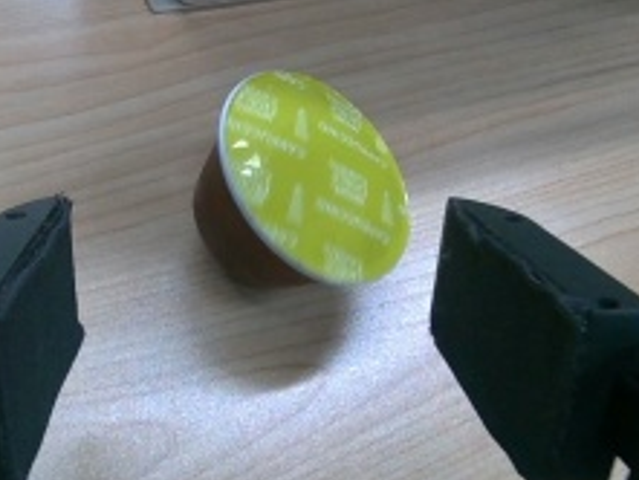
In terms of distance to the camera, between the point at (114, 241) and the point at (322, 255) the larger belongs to the point at (114, 241).
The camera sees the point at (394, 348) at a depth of 16.0 cm.
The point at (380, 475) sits 14.1 cm from the camera.
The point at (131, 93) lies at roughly 18.8 cm from the camera.
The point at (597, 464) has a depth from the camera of 8.3 cm.
